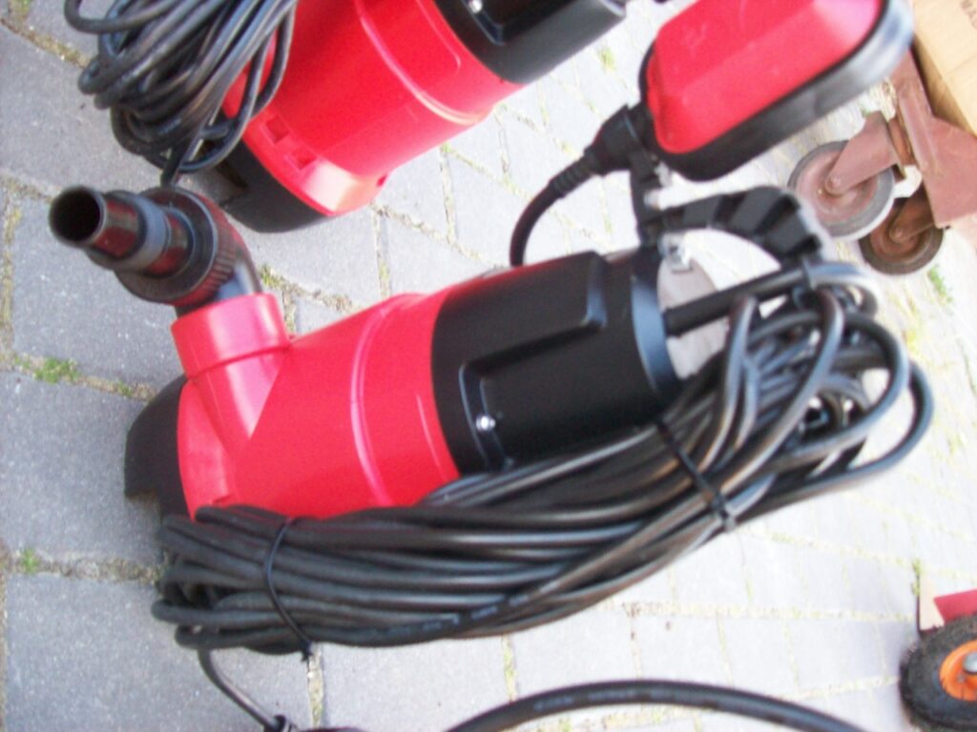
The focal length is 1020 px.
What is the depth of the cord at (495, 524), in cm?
47.8
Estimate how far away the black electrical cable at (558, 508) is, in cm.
47.8
